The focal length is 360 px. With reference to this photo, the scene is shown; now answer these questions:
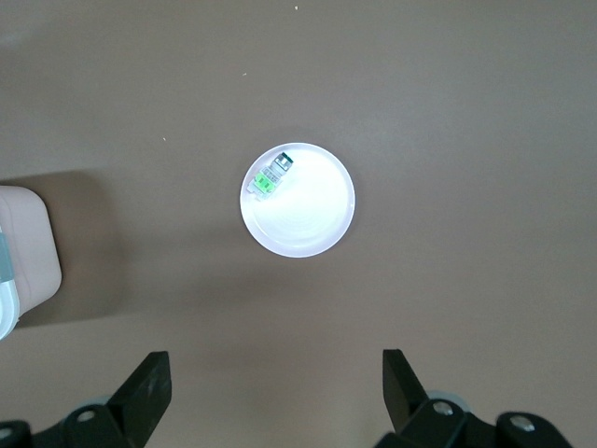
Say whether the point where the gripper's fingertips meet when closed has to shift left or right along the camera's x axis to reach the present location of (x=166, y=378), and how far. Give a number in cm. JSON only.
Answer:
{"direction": "left", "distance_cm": 4.4}

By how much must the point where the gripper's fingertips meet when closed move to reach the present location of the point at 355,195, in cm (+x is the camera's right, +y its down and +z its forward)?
(10.1, -10.9, 42.8)

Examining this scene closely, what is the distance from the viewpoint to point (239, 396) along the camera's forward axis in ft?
2.12

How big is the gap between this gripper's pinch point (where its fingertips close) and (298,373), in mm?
515

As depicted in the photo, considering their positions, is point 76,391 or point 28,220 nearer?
point 28,220

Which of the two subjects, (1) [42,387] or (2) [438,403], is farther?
(1) [42,387]

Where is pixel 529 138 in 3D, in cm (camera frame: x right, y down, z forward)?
(36.6, -13.9, 57.3)

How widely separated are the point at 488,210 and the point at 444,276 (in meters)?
0.13

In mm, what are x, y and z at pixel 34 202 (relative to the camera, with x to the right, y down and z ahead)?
(-425, -37, 572)

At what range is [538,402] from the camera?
0.64m

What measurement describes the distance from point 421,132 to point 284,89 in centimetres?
22.9

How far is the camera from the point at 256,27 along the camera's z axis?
1.836 feet

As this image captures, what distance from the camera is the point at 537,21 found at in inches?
21.63

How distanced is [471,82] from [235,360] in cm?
60.7

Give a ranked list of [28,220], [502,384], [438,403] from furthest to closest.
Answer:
[502,384]
[28,220]
[438,403]

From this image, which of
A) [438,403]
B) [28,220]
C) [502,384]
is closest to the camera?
[438,403]

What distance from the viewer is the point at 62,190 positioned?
1.971 feet

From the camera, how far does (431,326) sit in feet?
2.03

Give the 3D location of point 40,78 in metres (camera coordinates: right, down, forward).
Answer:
(-0.419, -0.236, 0.576)

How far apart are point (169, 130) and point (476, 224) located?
0.53 metres

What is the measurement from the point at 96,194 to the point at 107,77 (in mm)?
190

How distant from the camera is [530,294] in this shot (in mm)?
608

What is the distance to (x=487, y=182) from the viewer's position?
585mm

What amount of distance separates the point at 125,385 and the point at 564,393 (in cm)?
77.1

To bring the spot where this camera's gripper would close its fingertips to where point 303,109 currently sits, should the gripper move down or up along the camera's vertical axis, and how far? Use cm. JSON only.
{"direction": "up", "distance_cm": 24.4}

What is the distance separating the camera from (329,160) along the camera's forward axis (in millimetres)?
577

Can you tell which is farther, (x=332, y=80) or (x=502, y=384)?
(x=502, y=384)
